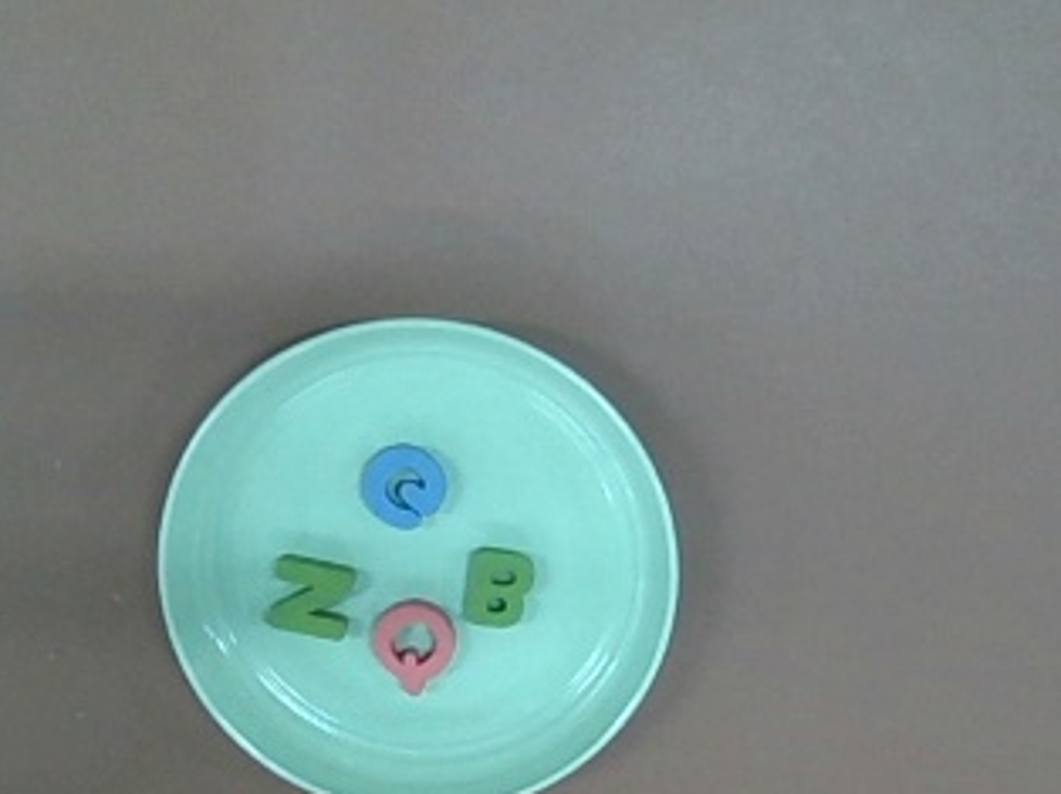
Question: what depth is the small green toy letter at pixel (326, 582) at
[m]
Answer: 0.515m

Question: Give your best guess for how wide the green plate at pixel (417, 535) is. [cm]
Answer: 19.7cm

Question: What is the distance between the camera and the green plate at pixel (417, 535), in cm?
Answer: 51.7cm

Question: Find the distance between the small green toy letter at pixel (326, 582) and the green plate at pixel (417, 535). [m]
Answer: 0.040m

